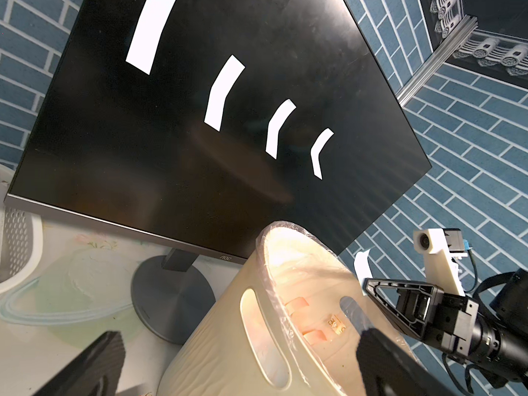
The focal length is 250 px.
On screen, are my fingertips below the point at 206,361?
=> Nope.
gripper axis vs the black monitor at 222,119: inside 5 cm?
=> yep
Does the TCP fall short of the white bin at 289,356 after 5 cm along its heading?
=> yep
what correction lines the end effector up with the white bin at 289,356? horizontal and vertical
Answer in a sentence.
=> Correction is 4.3 cm right and 13.0 cm down.
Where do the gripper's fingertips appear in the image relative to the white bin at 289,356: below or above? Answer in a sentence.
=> The gripper's fingertips appear above the white bin at 289,356 in the image.
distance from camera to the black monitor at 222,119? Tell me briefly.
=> About 29.5 cm.
